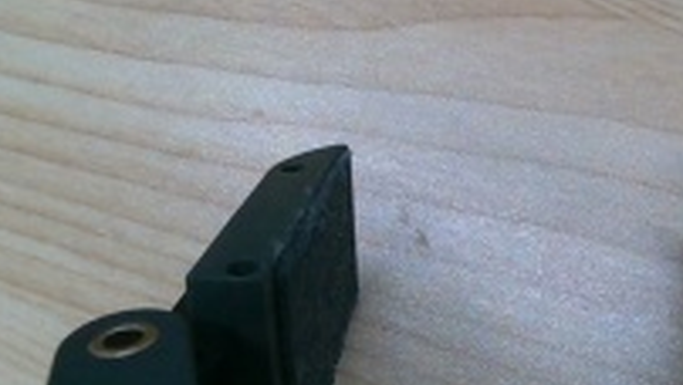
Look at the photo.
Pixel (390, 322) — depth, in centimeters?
11.1 centimeters.
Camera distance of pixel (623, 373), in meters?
0.101 meters.
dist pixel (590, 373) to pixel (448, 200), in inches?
1.4 inches.
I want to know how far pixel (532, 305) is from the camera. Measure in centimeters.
10.8 centimeters.
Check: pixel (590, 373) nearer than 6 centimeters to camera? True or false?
False.
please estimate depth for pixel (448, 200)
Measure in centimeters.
11.8 centimeters.
